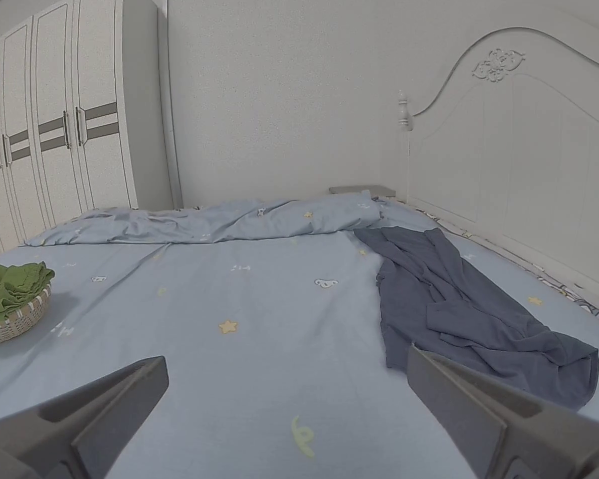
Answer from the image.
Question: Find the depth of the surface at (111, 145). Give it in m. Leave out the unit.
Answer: 1.239

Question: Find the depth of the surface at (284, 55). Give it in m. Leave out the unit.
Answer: 1.584

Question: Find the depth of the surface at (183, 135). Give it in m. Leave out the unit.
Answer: 1.722

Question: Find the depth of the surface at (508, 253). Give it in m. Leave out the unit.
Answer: 0.636

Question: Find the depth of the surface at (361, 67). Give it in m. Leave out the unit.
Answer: 1.637

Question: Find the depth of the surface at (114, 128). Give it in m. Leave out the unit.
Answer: 1.209

